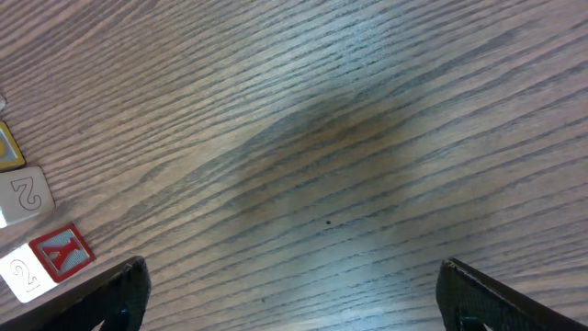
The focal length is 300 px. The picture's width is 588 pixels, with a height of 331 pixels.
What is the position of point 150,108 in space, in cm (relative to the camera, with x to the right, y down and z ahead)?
(-8.1, -3.2, 17.1)

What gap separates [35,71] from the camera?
179mm

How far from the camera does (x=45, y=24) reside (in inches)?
6.75

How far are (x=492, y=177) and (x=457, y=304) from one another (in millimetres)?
90

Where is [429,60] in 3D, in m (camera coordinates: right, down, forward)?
(0.066, -0.050, 0.142)

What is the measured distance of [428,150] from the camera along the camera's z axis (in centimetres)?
15.0

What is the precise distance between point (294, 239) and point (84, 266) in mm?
138

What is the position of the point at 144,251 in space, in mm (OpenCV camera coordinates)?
(-95, 56, 191)

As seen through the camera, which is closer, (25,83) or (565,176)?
(565,176)

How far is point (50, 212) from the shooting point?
0.197 meters

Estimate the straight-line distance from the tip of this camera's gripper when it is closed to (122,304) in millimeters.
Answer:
48

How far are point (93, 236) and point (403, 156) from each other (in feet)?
0.658

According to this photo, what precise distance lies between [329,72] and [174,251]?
0.468ft

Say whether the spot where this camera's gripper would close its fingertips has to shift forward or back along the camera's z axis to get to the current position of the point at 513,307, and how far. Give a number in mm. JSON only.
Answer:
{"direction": "back", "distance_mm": 31}

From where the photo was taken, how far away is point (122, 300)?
0.265 feet

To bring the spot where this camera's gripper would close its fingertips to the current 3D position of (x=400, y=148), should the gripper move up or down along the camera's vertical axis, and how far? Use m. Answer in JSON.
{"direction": "up", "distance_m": 0.043}

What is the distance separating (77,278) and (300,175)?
0.175m

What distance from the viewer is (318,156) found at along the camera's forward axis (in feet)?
0.526

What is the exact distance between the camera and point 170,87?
16.6 centimetres

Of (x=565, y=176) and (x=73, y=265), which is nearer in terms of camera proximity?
(x=565, y=176)

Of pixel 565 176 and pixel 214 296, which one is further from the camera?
pixel 214 296

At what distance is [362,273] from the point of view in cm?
16.9

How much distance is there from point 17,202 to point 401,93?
22.5 centimetres

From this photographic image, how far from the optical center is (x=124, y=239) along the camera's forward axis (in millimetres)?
192

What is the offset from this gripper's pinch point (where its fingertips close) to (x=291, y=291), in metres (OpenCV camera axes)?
(0.000, 0.041, 0.084)
